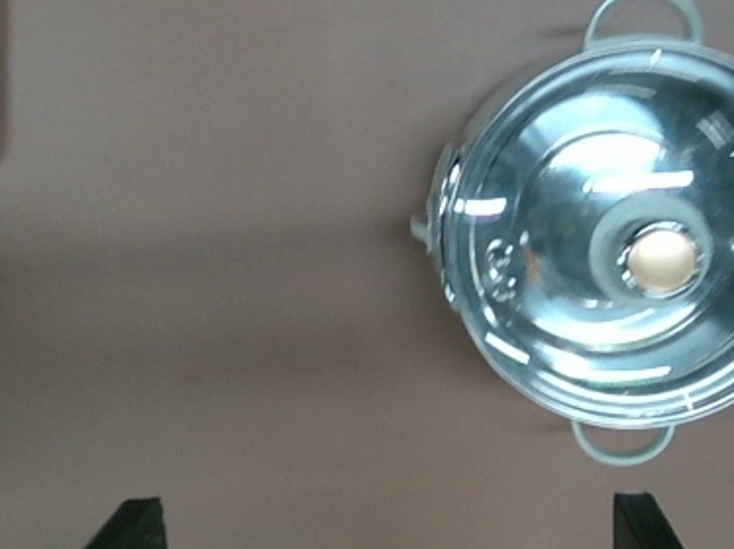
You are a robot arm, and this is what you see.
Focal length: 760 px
What movement along the gripper's own three axes takes its tips to the shiny steel pot at pixel 629,230 (meters)? No need to be exact.
0.12 m to the right, 0.03 m up, 0.27 m forward
